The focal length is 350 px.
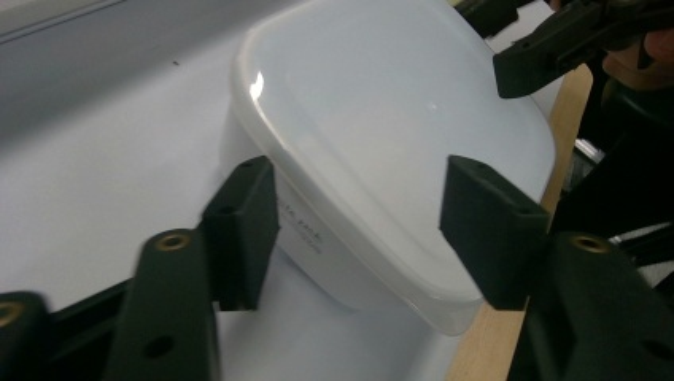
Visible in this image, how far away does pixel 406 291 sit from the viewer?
10.8cm

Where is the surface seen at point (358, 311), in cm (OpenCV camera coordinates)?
(1.0, 5.4, 15.1)

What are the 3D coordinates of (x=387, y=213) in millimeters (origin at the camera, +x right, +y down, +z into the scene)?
(17, 8, 112)

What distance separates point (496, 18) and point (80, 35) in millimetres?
210

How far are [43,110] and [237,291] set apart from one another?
12.6cm

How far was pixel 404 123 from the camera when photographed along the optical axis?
0.135 meters

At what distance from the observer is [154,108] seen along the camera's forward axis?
0.157 meters

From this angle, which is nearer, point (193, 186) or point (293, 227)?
point (293, 227)

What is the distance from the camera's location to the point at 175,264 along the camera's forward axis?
0.210 feet

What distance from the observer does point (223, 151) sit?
5.94 inches

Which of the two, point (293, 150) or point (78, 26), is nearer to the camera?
point (293, 150)

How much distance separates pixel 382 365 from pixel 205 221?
0.352 feet

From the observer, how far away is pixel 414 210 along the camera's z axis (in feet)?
0.366

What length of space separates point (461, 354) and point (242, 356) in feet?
0.332

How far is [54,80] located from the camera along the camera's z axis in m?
0.145

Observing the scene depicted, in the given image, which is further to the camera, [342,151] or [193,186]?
[193,186]

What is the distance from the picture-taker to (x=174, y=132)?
15.5cm

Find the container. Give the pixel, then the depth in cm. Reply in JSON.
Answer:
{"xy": [382, 159], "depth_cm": 12.2}
